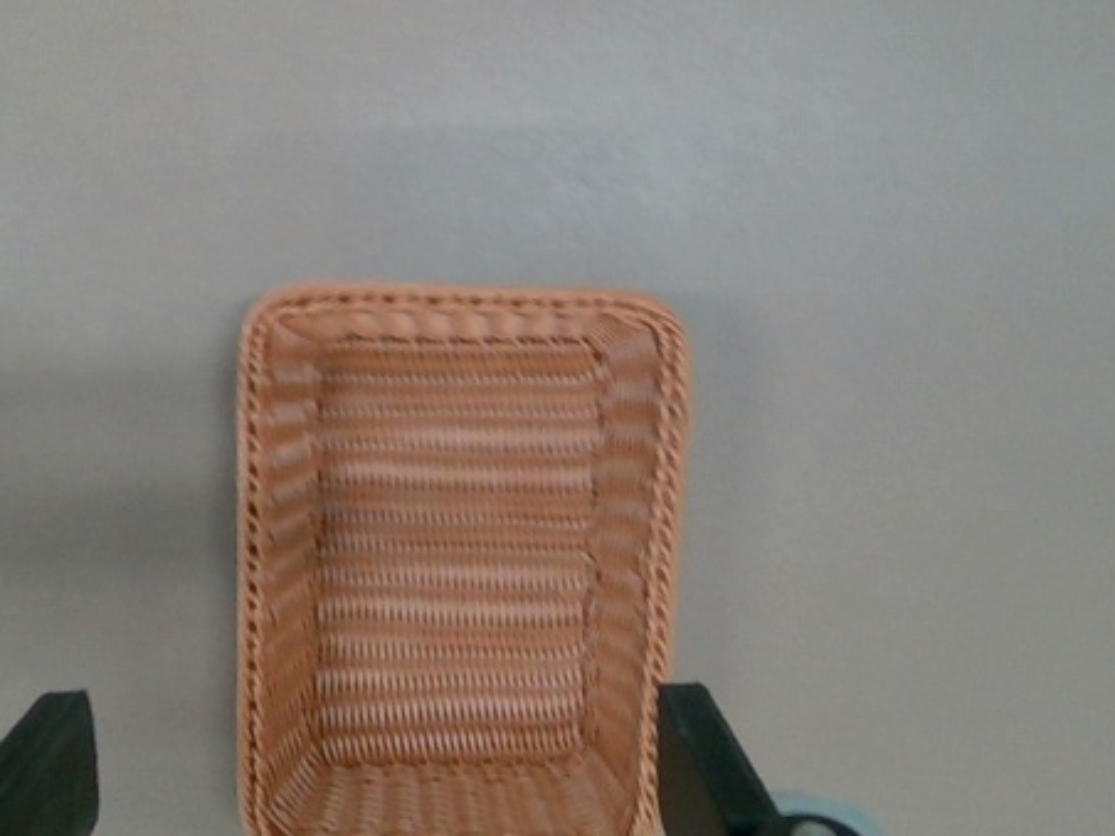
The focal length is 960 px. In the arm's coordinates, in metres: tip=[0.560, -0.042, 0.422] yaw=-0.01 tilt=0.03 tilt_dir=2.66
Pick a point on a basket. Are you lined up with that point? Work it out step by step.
Basket: pixel (464, 452)
Spot straight below the gripper: (437, 385)
Offset right in the picture ≈ 0.016 m
Offset up in the picture ≈ -0.042 m
Picture right, in the arm's axes = (cos(yaw), sin(yaw)) = (cos(-0.01), sin(-0.01)) = (1.000, -0.010)
Picture up, in the arm's axes = (-sin(yaw), cos(yaw)) = (0.010, 1.000)
Move = offset right × picture right + offset up × picture up = 0.016 × (1.000, -0.010) + (-0.042) × (0.010, 1.000) = (0.016, -0.042) m
Target = tip + move = (0.560, -0.042) + (0.016, -0.042) = (0.576, -0.084) m
Length of the move = √(0.016² + (-0.042)²) = 0.045 m
Lined up (within 0.02 m)? 0.045 ≥ 0.02, so no
